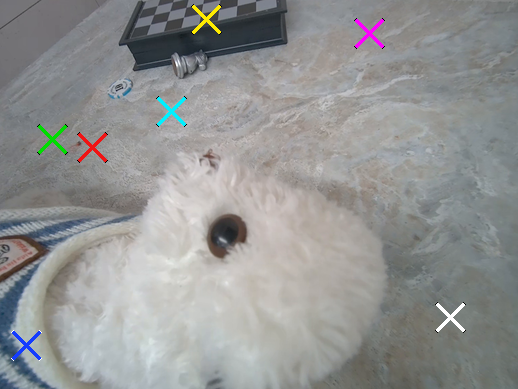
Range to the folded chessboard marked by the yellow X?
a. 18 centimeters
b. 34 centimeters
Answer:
b. 34 centimeters
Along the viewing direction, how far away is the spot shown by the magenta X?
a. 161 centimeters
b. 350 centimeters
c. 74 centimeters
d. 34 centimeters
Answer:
d. 34 centimeters
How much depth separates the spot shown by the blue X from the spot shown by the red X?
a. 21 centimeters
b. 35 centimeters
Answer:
a. 21 centimeters
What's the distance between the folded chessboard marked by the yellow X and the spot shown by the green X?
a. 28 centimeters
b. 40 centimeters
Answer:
a. 28 centimeters
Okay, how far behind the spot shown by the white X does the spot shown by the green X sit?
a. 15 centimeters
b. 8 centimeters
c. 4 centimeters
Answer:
a. 15 centimeters
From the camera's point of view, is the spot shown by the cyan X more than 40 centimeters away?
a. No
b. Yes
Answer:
a. No
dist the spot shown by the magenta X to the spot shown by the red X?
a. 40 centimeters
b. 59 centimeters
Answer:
a. 40 centimeters
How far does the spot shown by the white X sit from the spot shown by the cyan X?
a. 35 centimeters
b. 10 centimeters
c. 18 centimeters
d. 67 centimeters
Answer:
a. 35 centimeters
